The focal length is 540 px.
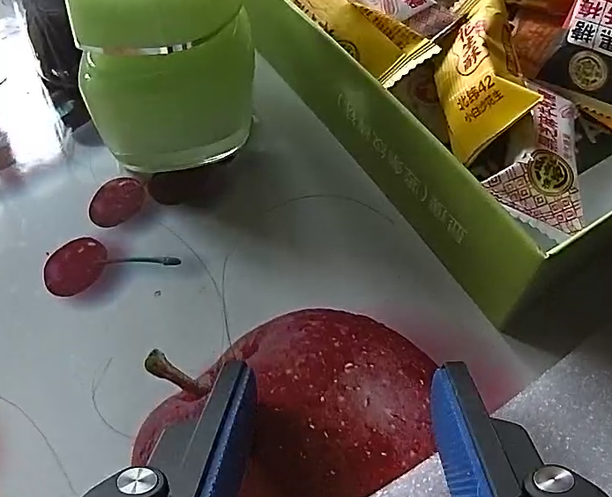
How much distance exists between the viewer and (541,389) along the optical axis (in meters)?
0.121

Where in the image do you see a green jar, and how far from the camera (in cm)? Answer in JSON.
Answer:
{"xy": [159, 63], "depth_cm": 13.2}

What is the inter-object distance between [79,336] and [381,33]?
0.130 metres

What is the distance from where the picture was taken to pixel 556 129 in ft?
0.490

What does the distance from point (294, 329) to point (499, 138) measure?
83 millimetres

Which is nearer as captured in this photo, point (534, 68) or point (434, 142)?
point (434, 142)

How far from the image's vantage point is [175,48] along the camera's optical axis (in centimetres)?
13.0

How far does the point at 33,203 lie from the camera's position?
16.2 cm

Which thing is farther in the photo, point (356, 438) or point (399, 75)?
point (399, 75)

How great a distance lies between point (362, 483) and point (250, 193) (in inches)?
3.55

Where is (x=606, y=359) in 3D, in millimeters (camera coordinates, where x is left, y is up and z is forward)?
(-79, -30, 126)

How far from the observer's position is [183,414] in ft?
0.411

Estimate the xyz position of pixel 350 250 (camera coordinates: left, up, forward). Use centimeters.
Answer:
(-1.2, -0.1, 15.2)

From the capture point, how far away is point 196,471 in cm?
8.1

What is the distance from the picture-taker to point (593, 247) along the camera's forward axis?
5.23 inches

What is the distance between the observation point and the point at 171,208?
16.1 centimetres

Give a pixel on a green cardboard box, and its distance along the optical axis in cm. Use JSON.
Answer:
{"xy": [432, 169], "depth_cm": 13.1}

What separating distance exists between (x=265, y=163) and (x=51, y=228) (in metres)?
0.071

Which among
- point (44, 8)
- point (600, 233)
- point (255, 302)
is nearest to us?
point (600, 233)
